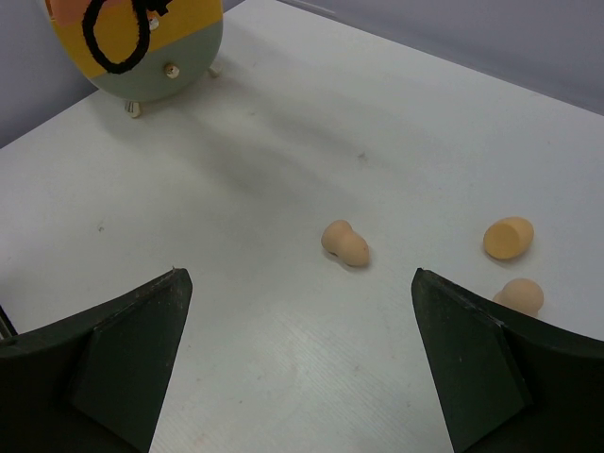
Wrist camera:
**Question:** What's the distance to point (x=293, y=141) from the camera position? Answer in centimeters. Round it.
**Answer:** 53 cm

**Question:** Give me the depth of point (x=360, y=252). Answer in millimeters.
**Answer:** 389 mm

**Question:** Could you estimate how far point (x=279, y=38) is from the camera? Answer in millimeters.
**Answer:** 692 mm

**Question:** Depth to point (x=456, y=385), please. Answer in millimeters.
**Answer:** 105 mm

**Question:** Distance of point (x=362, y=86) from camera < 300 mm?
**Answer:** No

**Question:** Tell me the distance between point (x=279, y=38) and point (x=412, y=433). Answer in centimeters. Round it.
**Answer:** 66 cm

